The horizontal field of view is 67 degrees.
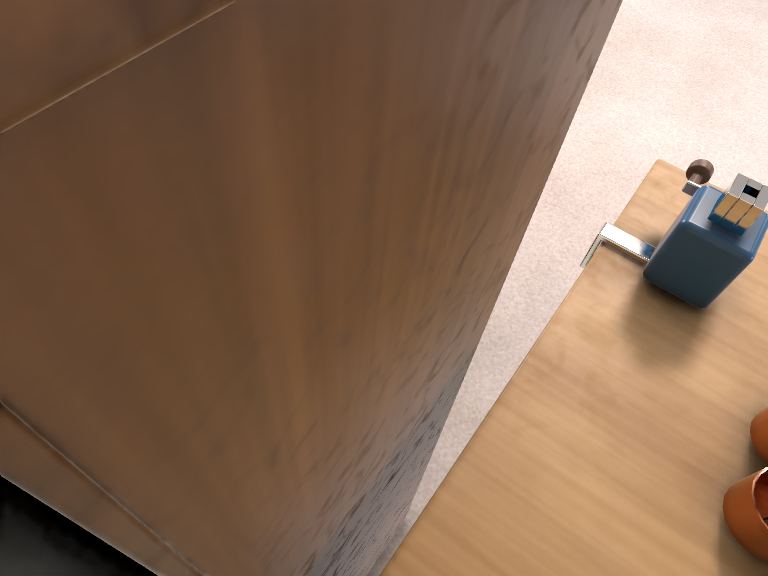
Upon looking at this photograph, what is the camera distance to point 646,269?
0.590 meters

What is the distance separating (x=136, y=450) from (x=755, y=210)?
0.535m

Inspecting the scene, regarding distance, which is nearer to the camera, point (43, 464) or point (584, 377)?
point (43, 464)

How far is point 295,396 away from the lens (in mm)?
195

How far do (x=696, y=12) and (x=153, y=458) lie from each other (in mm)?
2859

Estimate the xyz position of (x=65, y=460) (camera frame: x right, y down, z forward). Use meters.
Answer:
(-0.059, 0.032, 0.108)

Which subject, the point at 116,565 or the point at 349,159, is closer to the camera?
the point at 349,159

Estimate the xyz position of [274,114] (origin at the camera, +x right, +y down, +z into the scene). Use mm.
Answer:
(-19, -31, 103)

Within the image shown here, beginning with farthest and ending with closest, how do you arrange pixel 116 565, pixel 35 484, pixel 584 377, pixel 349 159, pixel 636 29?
pixel 636 29, pixel 584 377, pixel 116 565, pixel 349 159, pixel 35 484

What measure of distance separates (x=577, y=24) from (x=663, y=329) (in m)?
0.407

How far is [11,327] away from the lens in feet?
0.260

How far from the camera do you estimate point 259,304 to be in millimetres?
137

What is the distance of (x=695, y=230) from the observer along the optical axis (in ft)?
1.725

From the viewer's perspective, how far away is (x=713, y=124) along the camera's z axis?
1.972 meters

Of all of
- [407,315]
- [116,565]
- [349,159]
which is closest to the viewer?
[349,159]

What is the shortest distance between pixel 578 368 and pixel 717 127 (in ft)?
5.976

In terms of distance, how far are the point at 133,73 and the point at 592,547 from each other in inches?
18.84

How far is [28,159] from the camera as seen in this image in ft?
0.224

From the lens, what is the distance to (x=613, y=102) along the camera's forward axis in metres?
2.002

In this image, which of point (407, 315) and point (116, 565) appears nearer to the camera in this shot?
point (407, 315)

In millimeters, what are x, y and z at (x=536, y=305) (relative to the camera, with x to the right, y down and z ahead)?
(393, 45, 1499)

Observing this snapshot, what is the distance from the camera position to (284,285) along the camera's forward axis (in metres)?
0.143

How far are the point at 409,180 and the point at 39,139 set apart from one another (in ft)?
0.390
